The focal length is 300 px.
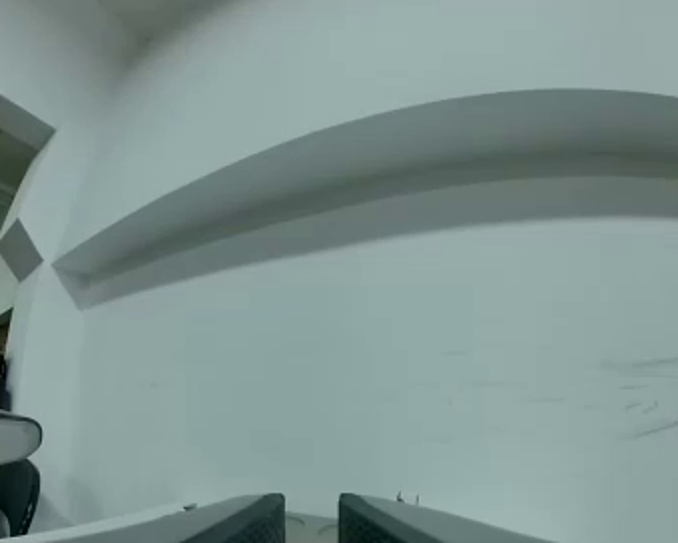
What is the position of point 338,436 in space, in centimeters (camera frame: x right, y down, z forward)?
(0.2, 28.5, 47.0)

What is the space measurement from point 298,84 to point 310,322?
50.9cm

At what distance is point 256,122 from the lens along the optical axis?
2.051 feet

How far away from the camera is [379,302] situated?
0.543 metres

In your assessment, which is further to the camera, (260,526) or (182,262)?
(182,262)

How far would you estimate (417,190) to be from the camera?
1.989 ft

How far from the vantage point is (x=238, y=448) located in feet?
1.709

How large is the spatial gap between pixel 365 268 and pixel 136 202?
2.063 ft

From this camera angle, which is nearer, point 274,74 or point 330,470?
point 330,470

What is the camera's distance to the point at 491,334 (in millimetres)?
457

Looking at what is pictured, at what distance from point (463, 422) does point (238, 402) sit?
1.444ft

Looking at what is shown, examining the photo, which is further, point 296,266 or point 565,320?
point 296,266

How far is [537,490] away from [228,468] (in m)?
0.582

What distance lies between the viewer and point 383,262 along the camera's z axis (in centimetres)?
57.1

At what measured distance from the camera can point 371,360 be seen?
1.657 ft

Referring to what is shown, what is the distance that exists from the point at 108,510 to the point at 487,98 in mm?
1374

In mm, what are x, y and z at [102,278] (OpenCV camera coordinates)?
(-883, -15, 951)

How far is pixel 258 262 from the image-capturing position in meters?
0.679

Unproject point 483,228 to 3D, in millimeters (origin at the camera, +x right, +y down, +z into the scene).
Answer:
(258, -83, 530)

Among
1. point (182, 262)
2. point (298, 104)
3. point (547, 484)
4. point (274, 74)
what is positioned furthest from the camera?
point (182, 262)

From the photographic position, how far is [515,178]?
545mm

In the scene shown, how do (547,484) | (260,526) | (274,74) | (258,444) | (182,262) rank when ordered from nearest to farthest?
(260,526) < (547,484) < (258,444) < (274,74) < (182,262)

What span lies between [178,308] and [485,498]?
0.798 meters
